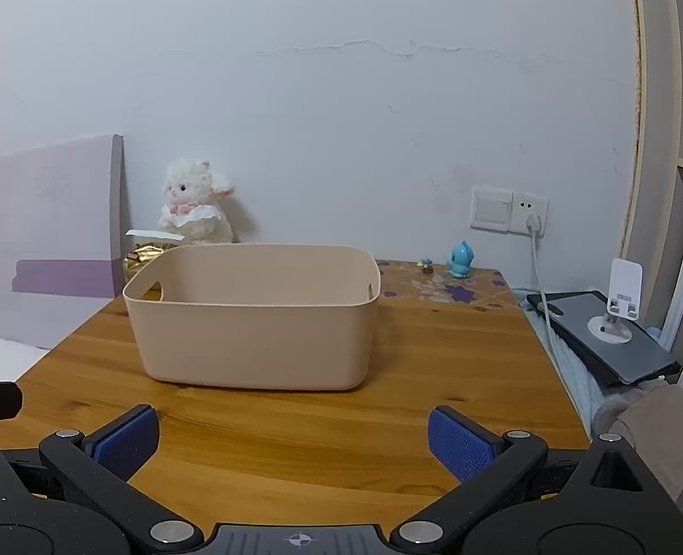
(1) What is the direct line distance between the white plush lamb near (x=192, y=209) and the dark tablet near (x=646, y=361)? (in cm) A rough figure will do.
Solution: 94 centimetres.
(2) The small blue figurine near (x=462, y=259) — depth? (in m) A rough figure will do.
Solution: 0.84 metres.
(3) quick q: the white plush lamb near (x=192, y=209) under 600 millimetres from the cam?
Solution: No.
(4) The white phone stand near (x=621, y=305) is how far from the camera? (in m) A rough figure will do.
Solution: 0.66 metres.
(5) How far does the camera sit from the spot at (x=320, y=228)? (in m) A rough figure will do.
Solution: 0.93 metres.
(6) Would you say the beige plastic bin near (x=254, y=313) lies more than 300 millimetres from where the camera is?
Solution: Yes.
